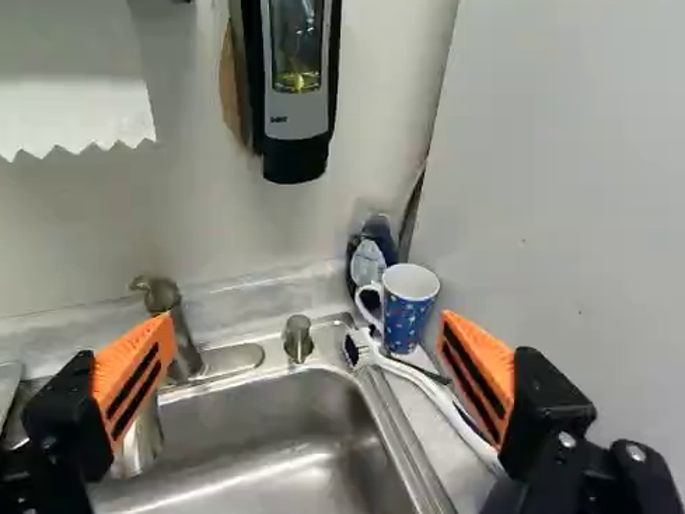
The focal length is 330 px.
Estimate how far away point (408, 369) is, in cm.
52.5
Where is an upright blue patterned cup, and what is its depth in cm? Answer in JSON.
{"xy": [408, 307], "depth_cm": 50.7}
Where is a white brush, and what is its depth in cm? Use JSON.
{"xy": [432, 394], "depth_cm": 49.9}
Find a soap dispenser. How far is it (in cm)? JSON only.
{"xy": [296, 18], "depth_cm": 33.6}
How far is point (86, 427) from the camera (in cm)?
11.1
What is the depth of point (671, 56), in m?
0.226
